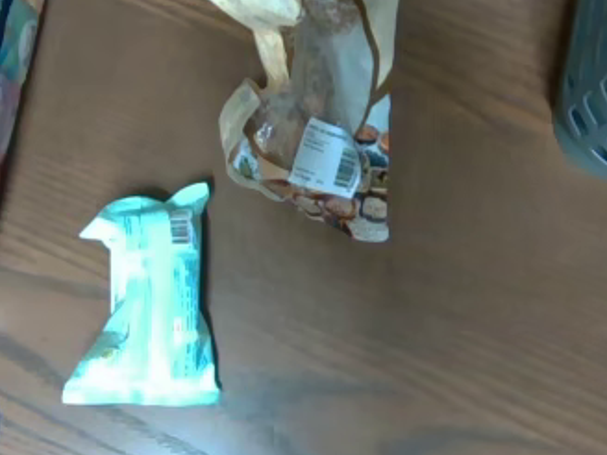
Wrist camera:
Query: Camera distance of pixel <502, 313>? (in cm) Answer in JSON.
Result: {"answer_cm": 38.4}
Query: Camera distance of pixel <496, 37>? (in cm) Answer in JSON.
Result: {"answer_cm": 41.1}
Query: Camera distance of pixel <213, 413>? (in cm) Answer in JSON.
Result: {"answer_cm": 36.5}
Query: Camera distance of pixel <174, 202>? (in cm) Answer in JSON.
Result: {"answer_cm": 35.9}
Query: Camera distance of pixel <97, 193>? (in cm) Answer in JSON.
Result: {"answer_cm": 37.9}
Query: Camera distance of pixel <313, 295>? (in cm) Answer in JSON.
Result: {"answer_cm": 37.8}
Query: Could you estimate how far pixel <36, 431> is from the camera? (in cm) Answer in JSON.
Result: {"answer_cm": 35.7}
